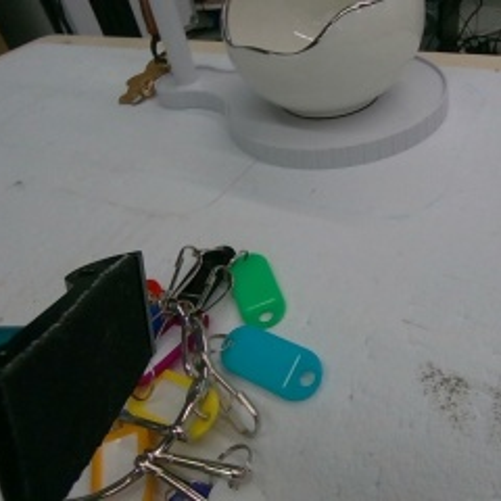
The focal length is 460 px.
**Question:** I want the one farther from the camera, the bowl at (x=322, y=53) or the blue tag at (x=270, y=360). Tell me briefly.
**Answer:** My answer is the bowl.

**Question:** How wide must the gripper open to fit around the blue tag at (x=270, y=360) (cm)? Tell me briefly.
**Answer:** 2.0 cm, roughly.

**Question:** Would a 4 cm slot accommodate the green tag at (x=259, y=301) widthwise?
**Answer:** yep

